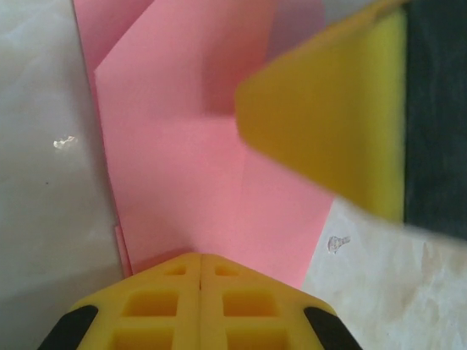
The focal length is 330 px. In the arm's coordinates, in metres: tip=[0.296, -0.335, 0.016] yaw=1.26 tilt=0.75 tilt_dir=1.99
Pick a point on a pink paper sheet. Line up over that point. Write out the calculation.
Pink paper sheet: pixel (176, 24)
Where the gripper would land: (195, 268)
Gap right in the picture ≈ -0.008 m
Gap up in the picture ≈ 0.069 m
Picture right, in the arm's axes = (cos(yaw), sin(yaw)) = (cos(1.26), sin(1.26)) = (0.306, 0.952)
Picture up, in the arm's axes = (-sin(yaw), cos(yaw)) = (-0.952, 0.306)
Move = gap right × picture right + gap up × picture up = -0.008 × (0.306, 0.952) + 0.069 × (-0.952, 0.306) = (-0.068, 0.013) m
Target = tip + move = (0.296, -0.335) + (-0.068, 0.013) = (0.228, -0.322) m
Distance to move = √((-0.068)² + 0.013²) = 0.069 m
Lined up before moving (within 0.02 m)? 0.069 ≥ 0.02, so no
